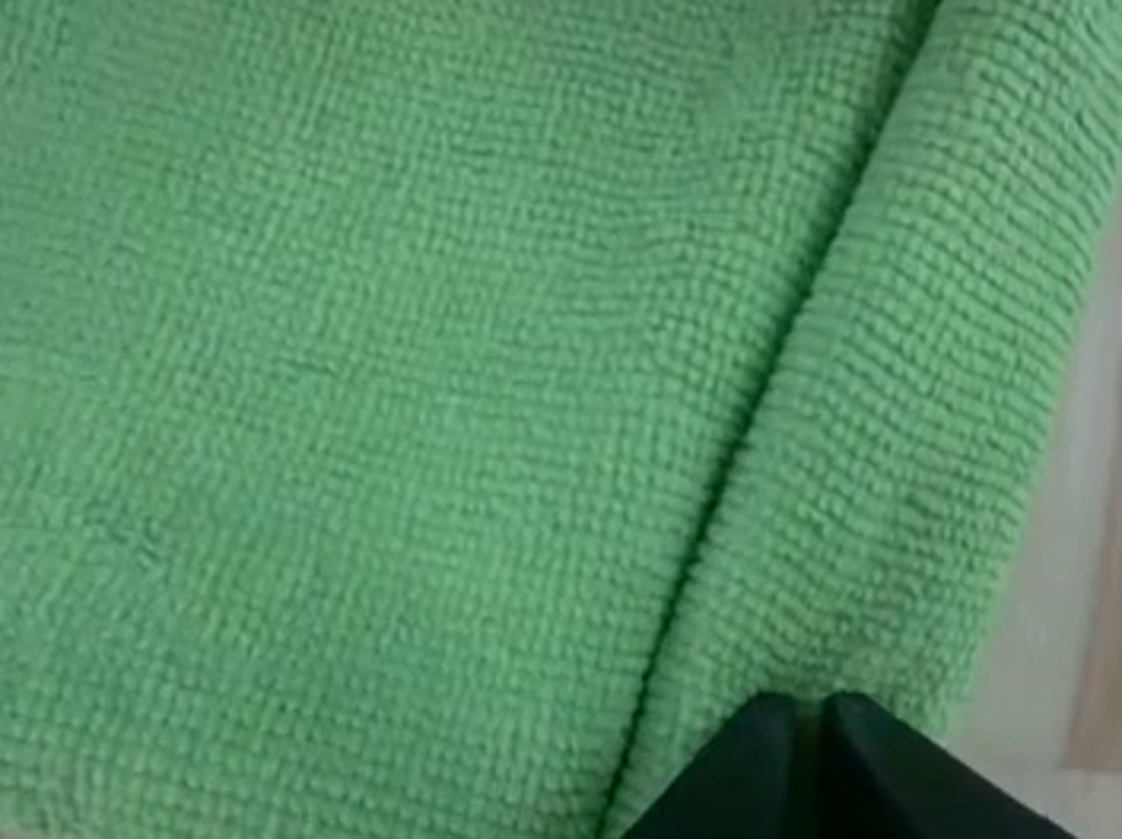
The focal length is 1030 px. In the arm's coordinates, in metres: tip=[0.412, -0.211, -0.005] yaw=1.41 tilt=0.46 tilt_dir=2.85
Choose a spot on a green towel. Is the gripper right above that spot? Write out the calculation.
Green towel: at (370, 367)
Spot straight below the gripper: (787, 739)
Offset right in the picture ≈ -0.047 m
Offset up in the picture ≈ 0.042 m
Picture right, in the arm's axes = (cos(yaw), sin(yaw)) = (cos(1.41), sin(1.41)) = (0.160, 0.987)
Picture up, in the arm's axes = (-sin(yaw), cos(yaw)) = (-0.987, 0.160)
Move = offset right · picture right + offset up · picture up = -0.047 · (0.160, 0.987) + 0.042 · (-0.987, 0.160) = (-0.049, -0.040) m
New position = tip + move = (0.412, -0.211) + (-0.049, -0.040) = (0.363, -0.251) m
Length of the move = √((-0.049)² + (-0.040)²) = 0.063 m
Lined up (within 0.02 m)? 0.063 ≥ 0.02, so no
